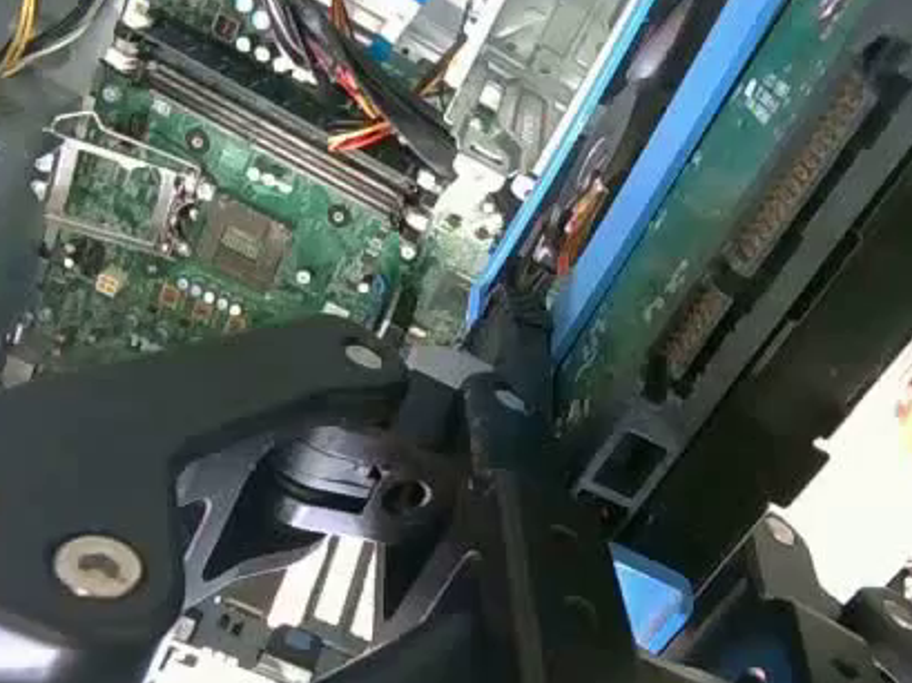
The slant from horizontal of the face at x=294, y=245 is 5 deg.
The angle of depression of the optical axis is 64 deg.
